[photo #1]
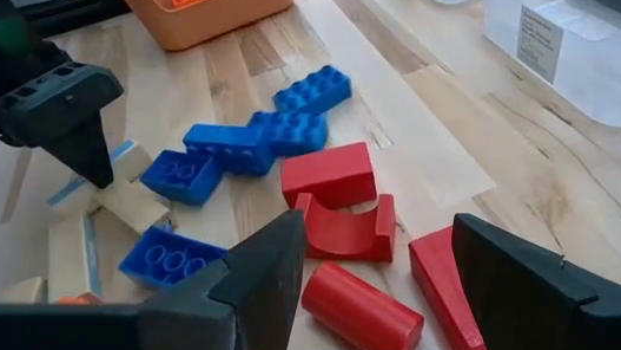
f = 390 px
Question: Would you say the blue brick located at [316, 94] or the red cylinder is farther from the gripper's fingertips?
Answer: blue brick

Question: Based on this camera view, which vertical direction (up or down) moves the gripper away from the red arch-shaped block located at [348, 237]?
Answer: up

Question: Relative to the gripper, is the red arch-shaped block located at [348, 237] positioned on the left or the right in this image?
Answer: left

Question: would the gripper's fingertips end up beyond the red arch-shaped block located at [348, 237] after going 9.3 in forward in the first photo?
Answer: yep

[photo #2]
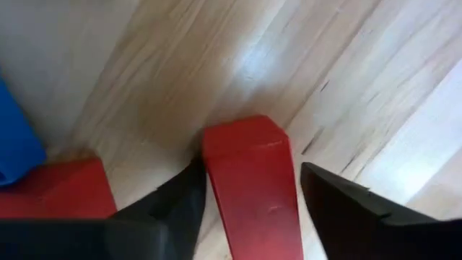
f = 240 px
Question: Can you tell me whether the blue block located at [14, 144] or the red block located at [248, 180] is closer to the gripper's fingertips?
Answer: red block

